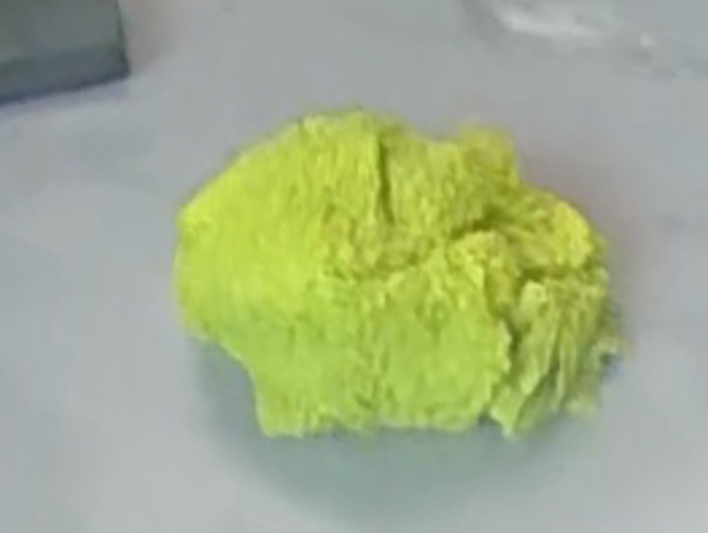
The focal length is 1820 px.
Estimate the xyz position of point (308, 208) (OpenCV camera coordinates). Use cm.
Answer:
(-1.3, -1.6, 51.9)

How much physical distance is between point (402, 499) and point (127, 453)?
0.08m

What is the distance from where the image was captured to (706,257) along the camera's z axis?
1.926ft

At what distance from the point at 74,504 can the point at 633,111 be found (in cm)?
25.8

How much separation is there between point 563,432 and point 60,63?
0.24 meters

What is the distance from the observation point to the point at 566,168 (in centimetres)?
63.3

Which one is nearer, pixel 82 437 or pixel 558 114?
pixel 82 437

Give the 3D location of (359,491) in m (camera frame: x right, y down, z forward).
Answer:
(0.002, 0.066, 0.538)

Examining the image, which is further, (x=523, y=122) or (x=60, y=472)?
(x=523, y=122)

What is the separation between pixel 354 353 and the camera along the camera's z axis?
51.6 cm

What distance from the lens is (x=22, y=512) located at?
1.753ft

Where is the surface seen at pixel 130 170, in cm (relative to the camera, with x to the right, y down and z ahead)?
(-7.8, -3.3, 64.7)

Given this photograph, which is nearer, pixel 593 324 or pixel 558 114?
pixel 593 324

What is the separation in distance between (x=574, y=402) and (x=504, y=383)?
0.096ft

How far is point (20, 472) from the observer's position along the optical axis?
21.34 inches

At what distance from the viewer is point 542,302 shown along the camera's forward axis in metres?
0.53

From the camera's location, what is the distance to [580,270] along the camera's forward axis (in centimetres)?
55.7

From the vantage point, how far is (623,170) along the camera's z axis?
0.62 metres

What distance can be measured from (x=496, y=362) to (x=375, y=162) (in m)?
0.07

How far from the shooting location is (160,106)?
0.67 meters
